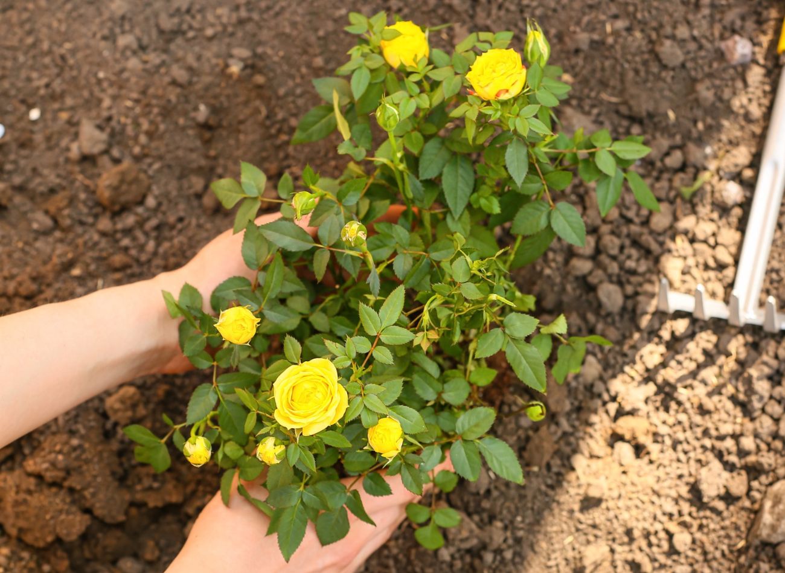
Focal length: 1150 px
For the log: distance between the surface at <449, 323> and the green leaf located at <458, 183>? Reply in plain English. The actual distance between the surface at <449, 323> and the green leaf located at <458, 183> is close to 107 mm.
Work out how far the green leaf located at <458, 183> is from the camera's viewpoint. Reply in plain English. From where the picture was taken, the green leaf located at <458, 183> is about 806 mm away.
Is the yellow rose bloom located at <309, 396> less than 400 mm from the camera? Return a boolean. false
Taking the surface at <449, 323> as the closer one, how much farther is the surface at <41, 254>? Reply in plain English. The depth of the surface at <41, 254> exceeds that of the surface at <449, 323> by 271 mm.
Give me the depth of the surface at <204, 105>. Reply in plain English. The surface at <204, 105> sits 1053 mm from the camera.
